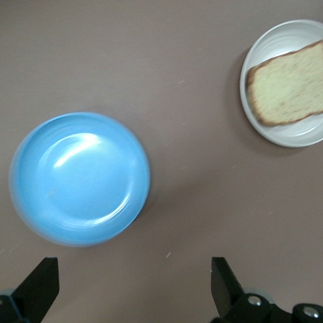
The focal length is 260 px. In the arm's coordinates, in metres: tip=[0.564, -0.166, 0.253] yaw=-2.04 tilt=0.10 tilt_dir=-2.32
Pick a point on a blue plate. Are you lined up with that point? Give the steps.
Blue plate: at (79, 178)
Spot straight below the gripper: (130, 185)
Error right in the picture ≈ -0.080 m
Error up in the picture ≈ 0.013 m
Picture right, in the arm's axes = (cos(yaw), sin(yaw)) = (cos(-2.04), sin(-2.04)) = (-0.452, -0.892)
Picture up, in the arm's axes = (-sin(yaw), cos(yaw)) = (0.892, -0.452)
Move = error right × picture right + error up × picture up = -0.080 × (-0.452, -0.892) + 0.013 × (0.892, -0.452) = (0.048, 0.065) m
Goal = tip + move = (0.564, -0.166) + (0.048, 0.065) = (0.612, -0.101) m
Length of the move = √(0.048² + 0.065²) = 0.081 m
Lined up (within 0.02 m)? 0.081 ≥ 0.02, so no
